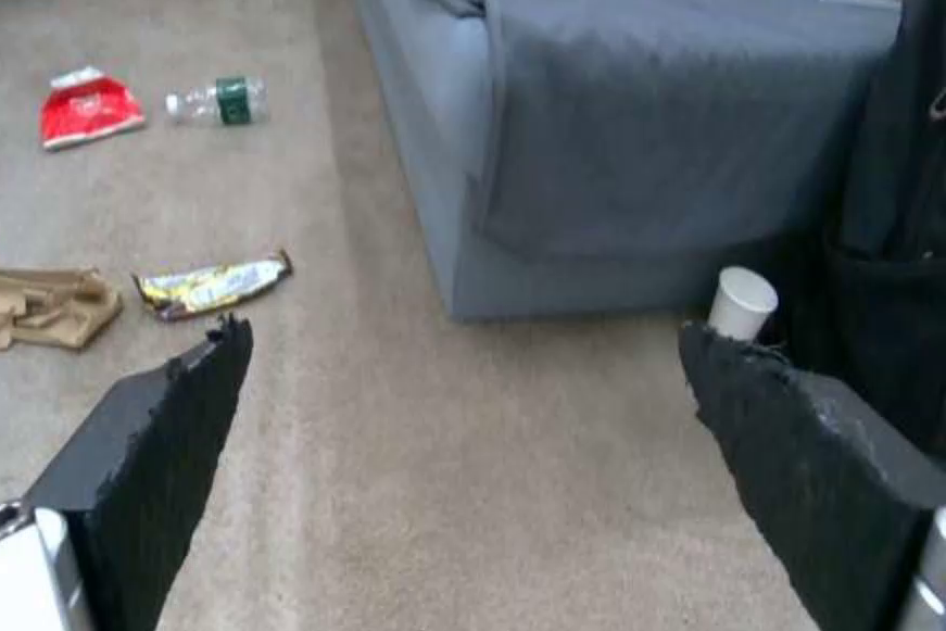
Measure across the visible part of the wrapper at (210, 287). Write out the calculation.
Actual size ≈ 19.2 cm
Edges: (142, 299), (289, 274)
Size in pixels = √((289 − 142)² + (299 − 274)²) = 149 px
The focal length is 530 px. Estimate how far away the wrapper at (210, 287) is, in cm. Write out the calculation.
Depth = focal length × actual size / size in pixels = 530 × 19.2 / 149 = 68.3 cm
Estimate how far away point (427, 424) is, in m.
0.627
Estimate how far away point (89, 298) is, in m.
0.650
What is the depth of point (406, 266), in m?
0.810
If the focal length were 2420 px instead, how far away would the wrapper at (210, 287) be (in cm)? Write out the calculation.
Depth = focal length × actual size / size in pixels = 2420 × 19.2 / 149 = 311.8 cm
